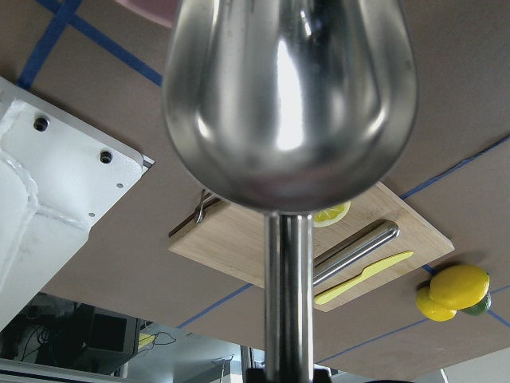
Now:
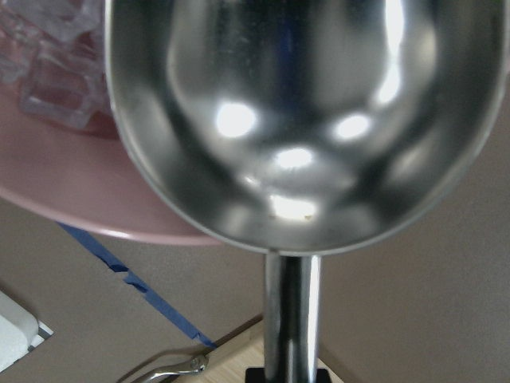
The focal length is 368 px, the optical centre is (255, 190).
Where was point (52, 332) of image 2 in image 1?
[153, 162]
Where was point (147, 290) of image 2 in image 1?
hidden
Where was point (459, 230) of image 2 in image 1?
[447, 37]
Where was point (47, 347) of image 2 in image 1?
[151, 173]
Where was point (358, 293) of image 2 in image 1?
hidden
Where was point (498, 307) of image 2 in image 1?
[472, 94]
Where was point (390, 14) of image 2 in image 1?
out of view
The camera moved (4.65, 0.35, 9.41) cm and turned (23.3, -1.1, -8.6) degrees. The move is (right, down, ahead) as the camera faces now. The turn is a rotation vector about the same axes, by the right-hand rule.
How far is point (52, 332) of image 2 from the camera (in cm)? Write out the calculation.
Same point in image 1: (153, 162)
Lens distortion: small
With the camera's turn undone = (153, 162) rotated by (-23.3, 1.1, 8.6) degrees = (150, 300)
Shift in x = 150 - 52 = 98 px
Pixels from centre = 150 - 255 = -105 px
Depth = (focal length * move right - pixels from centre * move ahead) / shift = (368 * 4.65 - (-105) * 9.41) / 98 = (1711.2 - (-988.05)) / 98 = 2699.25 / 98 = 27.5 cm
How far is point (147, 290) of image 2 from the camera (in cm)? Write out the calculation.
Same point in image 1: hidden, so can't triangulate
Depth: about 25.4 cm
